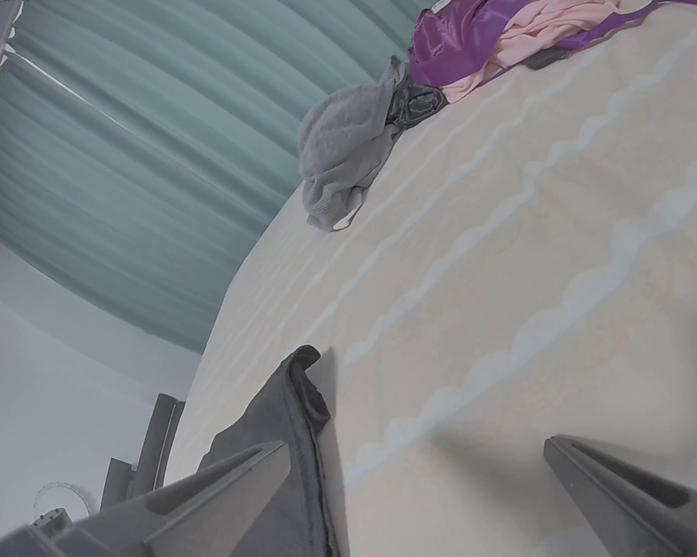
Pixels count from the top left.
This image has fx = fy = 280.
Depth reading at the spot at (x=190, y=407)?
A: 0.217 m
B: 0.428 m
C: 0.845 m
C: 0.845 m
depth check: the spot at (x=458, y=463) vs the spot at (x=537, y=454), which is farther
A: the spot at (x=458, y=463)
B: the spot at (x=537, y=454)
A: the spot at (x=458, y=463)
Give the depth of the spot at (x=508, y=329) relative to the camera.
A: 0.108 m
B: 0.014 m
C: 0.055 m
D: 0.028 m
A: 0.108 m
